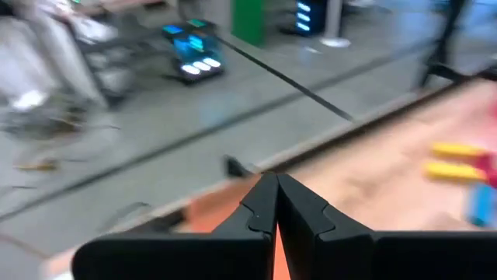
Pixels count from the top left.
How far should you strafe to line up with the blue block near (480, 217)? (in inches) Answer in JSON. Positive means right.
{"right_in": 12.3}
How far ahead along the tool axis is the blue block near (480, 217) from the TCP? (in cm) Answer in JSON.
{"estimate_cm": 19.9}
